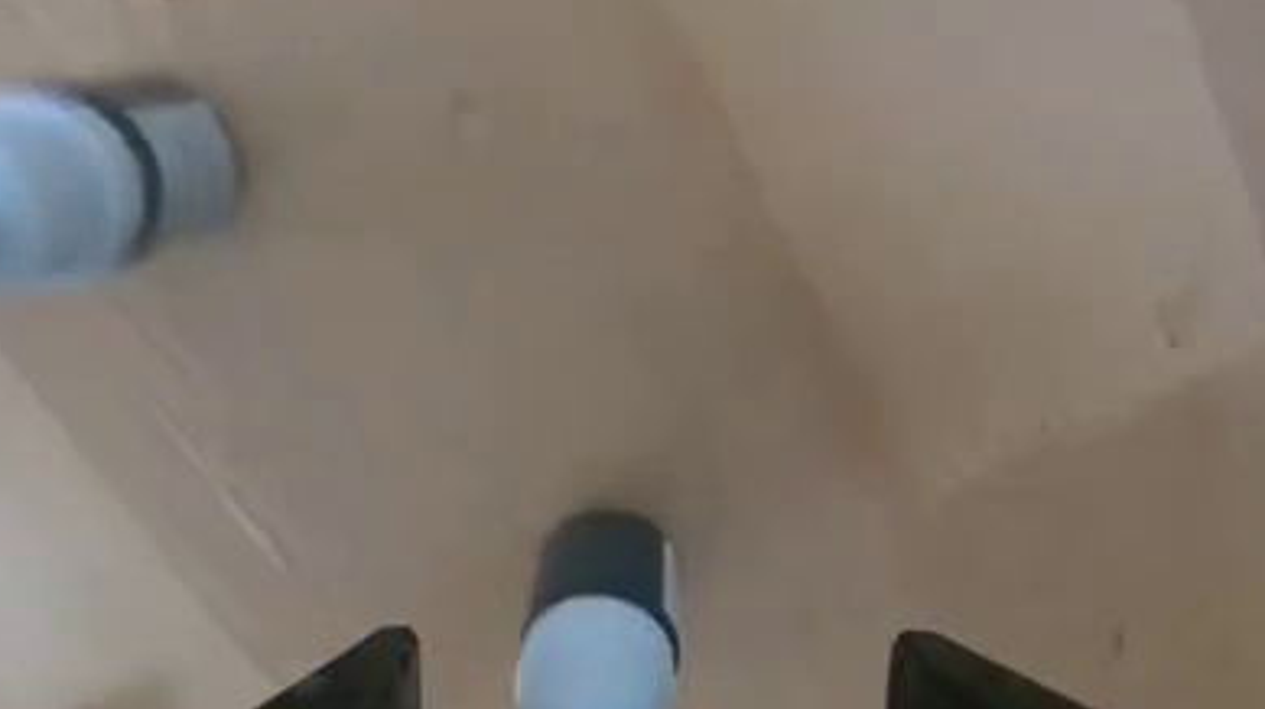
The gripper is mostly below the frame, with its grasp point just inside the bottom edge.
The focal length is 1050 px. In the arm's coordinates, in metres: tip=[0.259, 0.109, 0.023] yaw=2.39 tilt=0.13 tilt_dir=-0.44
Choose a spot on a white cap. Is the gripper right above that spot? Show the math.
White cap: pixel (596, 681)
Where the gripper would land: (670, 687)
Error right in the image ≈ -0.008 m
Error up in the image ≈ 0.002 m
Image right, in the arm's axes = (cos(yaw), sin(yaw)) = (cos(2.39), sin(2.39)) = (-0.731, 0.683)
Image up, in the arm's axes = (-sin(yaw), cos(yaw)) = (-0.683, -0.731)
Move = error right * image right + error up * image up = -0.008 * (-0.731, 0.683) + 0.002 * (-0.683, -0.731) = (0.004, -0.007) m
Goal = tip + move = (0.259, 0.109) + (0.004, -0.007) = (0.263, 0.102) m
Distance to move = sqrt(0.004^2 + (-0.007)^2) = 0.008 m
Lined up (within 0.02 m)? 0.008 < 0.02, so yes
